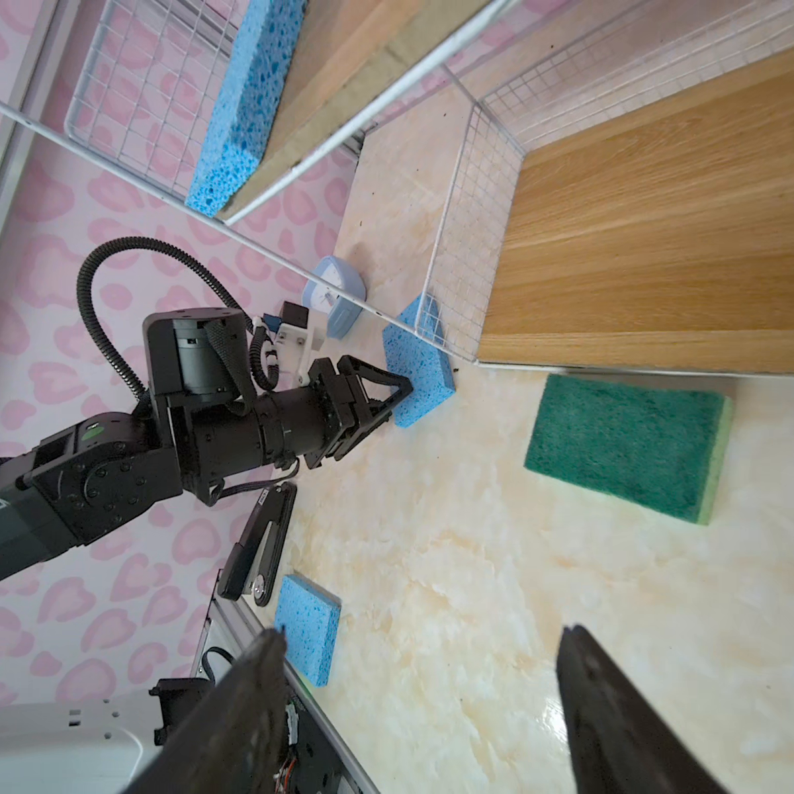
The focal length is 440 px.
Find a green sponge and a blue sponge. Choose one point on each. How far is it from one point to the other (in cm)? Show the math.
Green sponge: pixel (631, 442), depth: about 27.6 cm
Blue sponge: pixel (305, 607), depth: about 51.1 cm
Offset in the image plane: about 32.9 cm
Depth offset = 51.1 - 27.6 = 23.5 cm
Straight-line distance = sqrt(offset in the image plane^2 + depth offset^2) = sqrt(32.9^2 + 23.5^2) = 40.4 cm
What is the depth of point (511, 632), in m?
0.328
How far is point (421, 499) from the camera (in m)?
0.430
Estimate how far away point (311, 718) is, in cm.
46.2
